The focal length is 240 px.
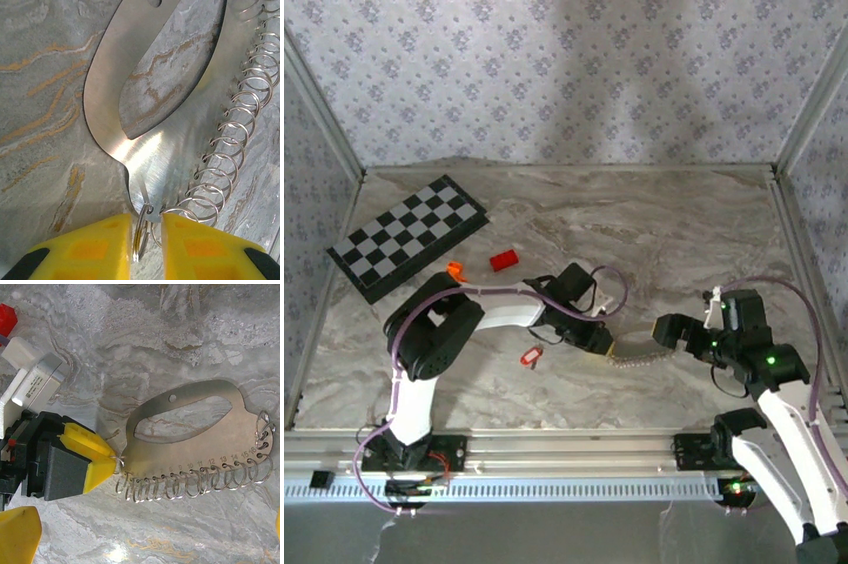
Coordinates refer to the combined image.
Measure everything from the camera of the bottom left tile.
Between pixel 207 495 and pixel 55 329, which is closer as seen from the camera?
pixel 207 495

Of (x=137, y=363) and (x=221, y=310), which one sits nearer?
(x=221, y=310)

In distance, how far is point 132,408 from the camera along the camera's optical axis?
0.842ft

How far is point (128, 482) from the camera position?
25.3 centimetres

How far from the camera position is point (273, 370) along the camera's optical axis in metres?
0.178

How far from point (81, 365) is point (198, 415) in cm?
17.0

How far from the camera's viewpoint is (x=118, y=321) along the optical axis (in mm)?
276

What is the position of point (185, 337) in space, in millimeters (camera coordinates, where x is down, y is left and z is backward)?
(-82, -43, -224)

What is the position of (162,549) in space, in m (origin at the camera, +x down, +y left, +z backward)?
(0.120, -0.022, -0.225)

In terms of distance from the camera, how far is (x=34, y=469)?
0.210m

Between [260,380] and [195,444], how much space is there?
0.075 m

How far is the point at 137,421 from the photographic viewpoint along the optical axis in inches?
9.91

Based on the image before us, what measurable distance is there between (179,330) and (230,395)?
3.27 inches

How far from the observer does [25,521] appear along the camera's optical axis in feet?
0.289

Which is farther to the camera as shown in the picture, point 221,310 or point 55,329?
point 55,329

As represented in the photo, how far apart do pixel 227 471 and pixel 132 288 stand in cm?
21.9

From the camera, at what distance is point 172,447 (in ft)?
0.739
